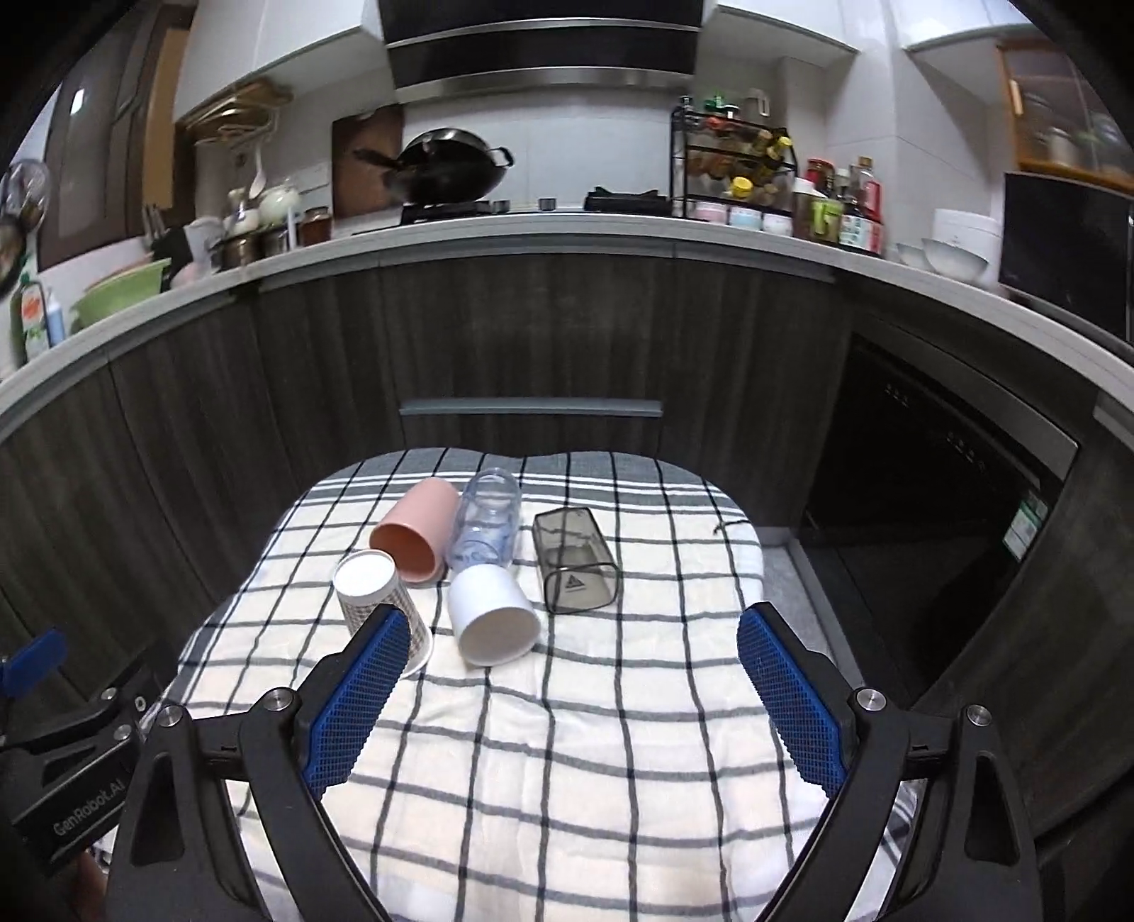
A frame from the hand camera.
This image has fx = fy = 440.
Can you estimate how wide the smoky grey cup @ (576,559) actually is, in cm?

My estimate is 6.6cm.

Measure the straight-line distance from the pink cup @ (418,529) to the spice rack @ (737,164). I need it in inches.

~49.5in

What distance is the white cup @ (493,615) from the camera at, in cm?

Roughly 31.0cm.

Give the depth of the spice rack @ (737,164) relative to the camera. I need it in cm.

Depth: 92.4cm.

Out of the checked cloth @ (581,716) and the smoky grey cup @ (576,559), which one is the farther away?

Looks like the smoky grey cup.

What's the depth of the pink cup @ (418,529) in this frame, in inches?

Depth: 15.1in.

